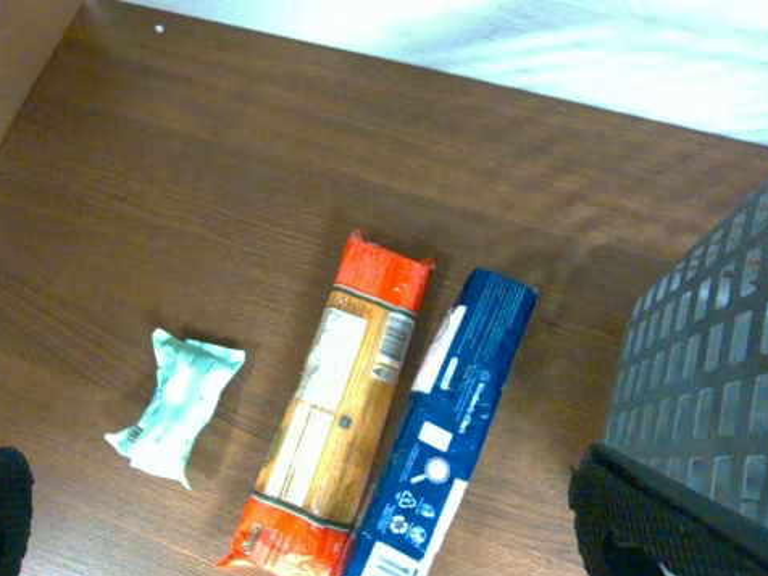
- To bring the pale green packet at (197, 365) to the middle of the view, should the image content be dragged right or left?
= right
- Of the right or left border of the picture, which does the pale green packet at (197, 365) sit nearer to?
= left
